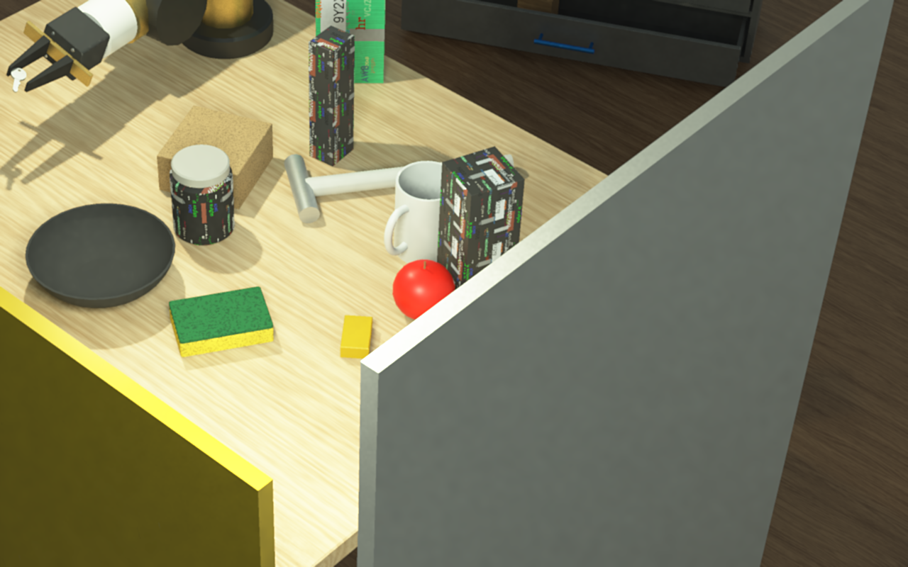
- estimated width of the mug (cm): 5
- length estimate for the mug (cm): 12
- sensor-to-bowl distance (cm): 231
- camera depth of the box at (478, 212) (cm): 217
